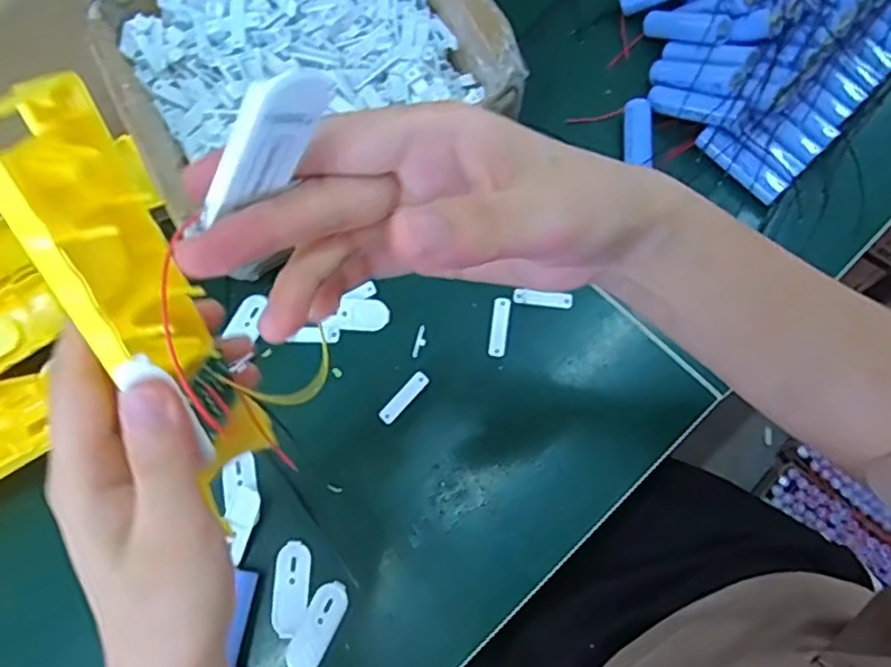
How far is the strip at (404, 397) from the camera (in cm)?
40.3
